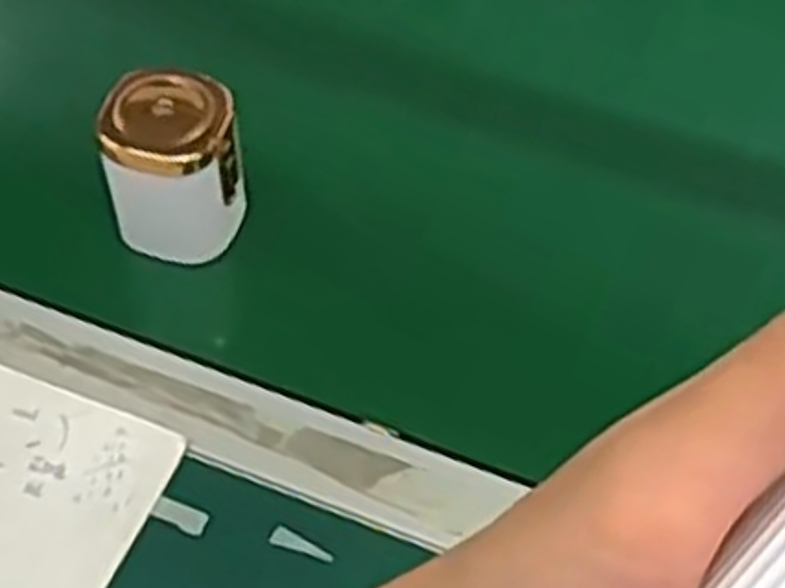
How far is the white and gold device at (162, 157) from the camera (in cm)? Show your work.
Edges: (171, 70), (171, 265)
Actual size: about 8.8 cm
Size in pixels = 265 - 70 = 195 px
Focal length: about 1240 px
Distance from the camera = focal length * actual size / size in pixels = 1240 * 8.8 / 195 = 56.0 cm
